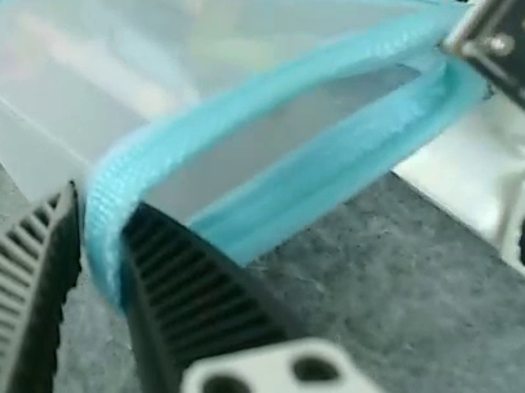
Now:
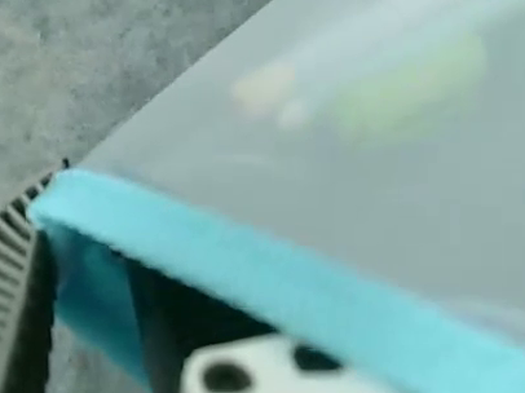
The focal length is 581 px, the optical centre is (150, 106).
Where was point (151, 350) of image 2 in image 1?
on the gripper
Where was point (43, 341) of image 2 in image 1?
on the gripper
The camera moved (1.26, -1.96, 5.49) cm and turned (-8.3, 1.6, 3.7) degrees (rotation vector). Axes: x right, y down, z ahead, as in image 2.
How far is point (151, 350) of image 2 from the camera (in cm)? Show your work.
In image 1: it moves with the camera, so can't triangulate
Depth by eye ≈ 8.8 cm
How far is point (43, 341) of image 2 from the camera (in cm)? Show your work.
In image 1: it moves with the camera, so can't triangulate
Depth by eye ≈ 9.8 cm
